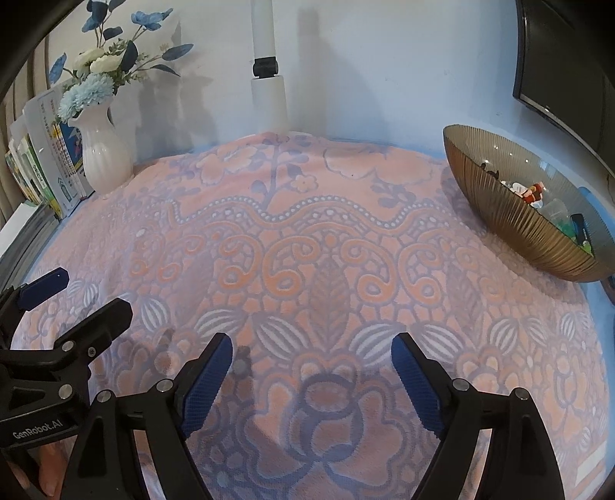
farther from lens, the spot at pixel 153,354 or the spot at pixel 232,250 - the spot at pixel 232,250
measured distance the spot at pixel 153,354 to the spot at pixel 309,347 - 10.2 cm
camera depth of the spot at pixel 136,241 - 19.4 cm
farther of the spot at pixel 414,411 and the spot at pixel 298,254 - the spot at pixel 298,254
